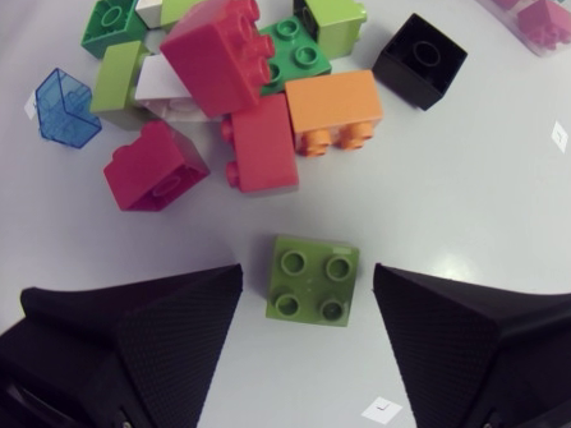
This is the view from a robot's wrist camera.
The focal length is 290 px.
From the camera's point of view, which is nearer: the green brick located at (313, 279) or the surface at (176, 311)?
A: the green brick located at (313, 279)
B: the surface at (176, 311)
B
Q: distance between the green brick located at (313, 279) and the surface at (414, 105)?
A: 1.8in
B: 3.6in
B
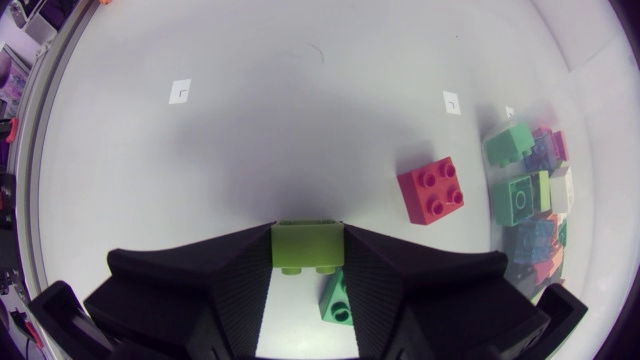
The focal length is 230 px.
From the camera's point of view, which is nearer: the darker green brick located at (337, 299) or the surface at (241, 241)?
A: the surface at (241, 241)
B: the darker green brick located at (337, 299)
A
Q: distance between the lime green brick located at (307, 245) and the red brick located at (430, 193)?
A: 1.9in
B: 2.9in
B
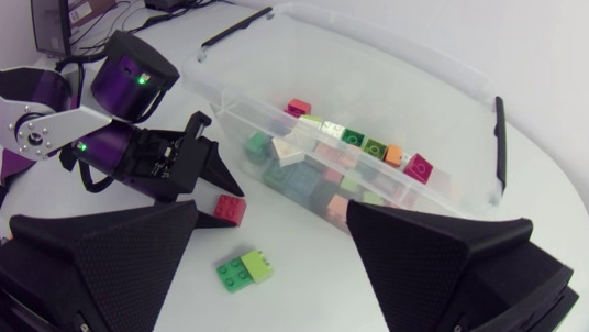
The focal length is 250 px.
From the camera's point of view, which is nearer: the container located at (371, 47) or the surface at (121, 150)?
A: the container located at (371, 47)
B: the surface at (121, 150)
B
Q: distance between the surface at (406, 103) and the container located at (371, 47)?
A: 1.7in
B: 3.2in
B
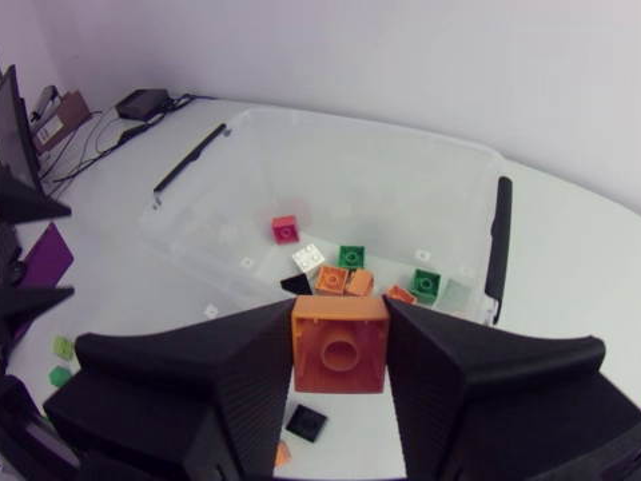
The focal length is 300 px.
From the camera's point of view, which is nearer: the surface at (429, 466) or the orange brick located at (339, 346)?
A: the surface at (429, 466)
B: the orange brick located at (339, 346)
A
Q: distance between the surface at (207, 205) and the orange brick located at (339, 346)?
A: 9.9in
B: 19.6in
A
